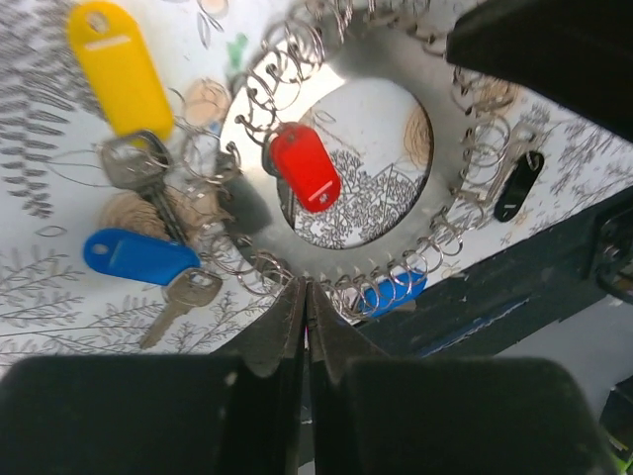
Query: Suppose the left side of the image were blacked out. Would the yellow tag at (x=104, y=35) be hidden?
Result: yes
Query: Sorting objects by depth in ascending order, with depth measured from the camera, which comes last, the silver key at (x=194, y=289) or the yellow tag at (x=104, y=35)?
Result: the silver key
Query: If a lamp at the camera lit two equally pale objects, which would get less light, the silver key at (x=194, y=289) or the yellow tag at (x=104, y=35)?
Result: the silver key
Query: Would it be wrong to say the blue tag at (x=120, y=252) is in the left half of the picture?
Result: no
